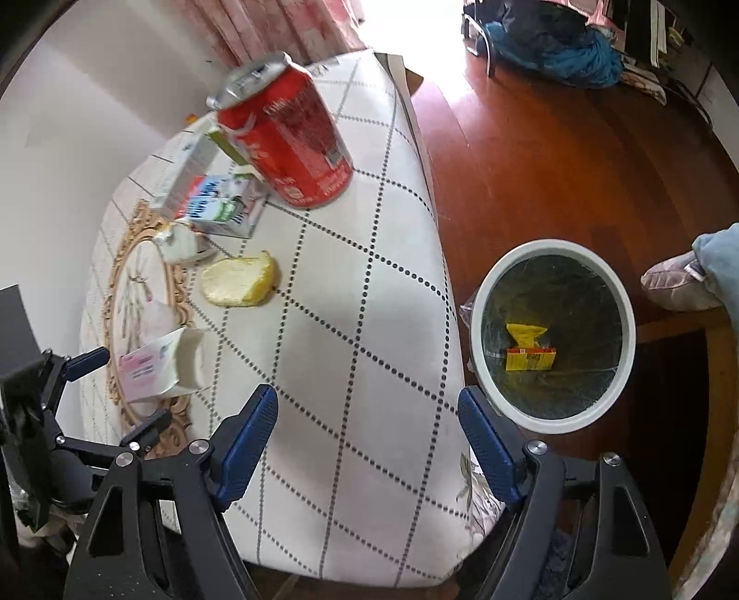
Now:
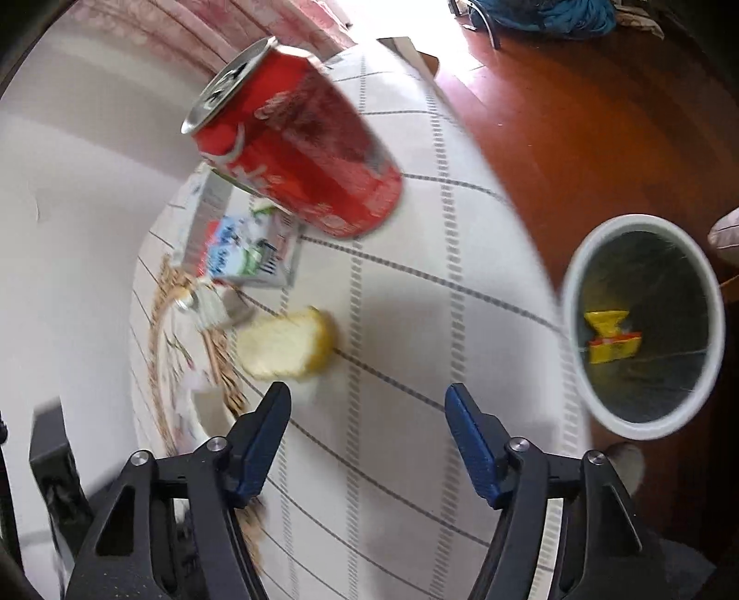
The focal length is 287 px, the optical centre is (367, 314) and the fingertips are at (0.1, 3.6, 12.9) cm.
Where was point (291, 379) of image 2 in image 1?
[236, 307]
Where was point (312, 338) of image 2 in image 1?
[259, 277]
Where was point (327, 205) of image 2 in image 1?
[293, 179]
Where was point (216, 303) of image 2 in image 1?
[189, 240]
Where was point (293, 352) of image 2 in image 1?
[242, 287]
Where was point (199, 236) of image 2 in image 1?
[182, 186]
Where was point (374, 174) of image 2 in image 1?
[332, 165]
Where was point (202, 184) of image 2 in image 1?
[194, 143]
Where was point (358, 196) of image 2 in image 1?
[316, 178]
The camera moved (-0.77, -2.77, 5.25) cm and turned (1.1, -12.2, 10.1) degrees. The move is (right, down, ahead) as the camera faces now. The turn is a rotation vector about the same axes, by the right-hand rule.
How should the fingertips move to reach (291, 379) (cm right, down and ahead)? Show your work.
Match in image 1: (236, 307)
Lens distortion: small
Corrected for the turn = (236, 307) rotated by (-1.1, 12.2, -10.1) degrees = (305, 329)
Disparity in y = 329 − 379 = -50 px
Pixels from centre = 329 − 314 = 15 px
Depth = (focal length × move down − pixels from centre × move ahead) ÷ disparity = (287 × (-2.77) − 15 × 5.25) ÷ (-50) = (-794.99 − 78.75) ÷ (-50) = -873.74 ÷ (-50) = 17.5 cm
Right of the camera ≈ -4.8 cm
Down from the camera ≈ 4.2 cm
From the fingertips = (right, down, depth) − fingertips = (-4.8, 4.2, 17.5) − (0.1, 3.6, 12.9) = (-4.9, 0.6, 4.6) cm
Between the fingers? no
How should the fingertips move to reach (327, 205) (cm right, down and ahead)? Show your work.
Match in image 1: (293, 179)
Lens distortion: too large to triangulate
Estimated depth ≈ 13.1 cm
Right of the camera ≈ -1.9 cm
Down from the camera ≈ -5.3 cm
From the fingertips = (right, down, depth) − fingertips = (-1.9, -5.3, 13.1) − (0.1, 3.6, 12.9) = (-2.0, -8.9, 0.2) cm
Between the fingers? no
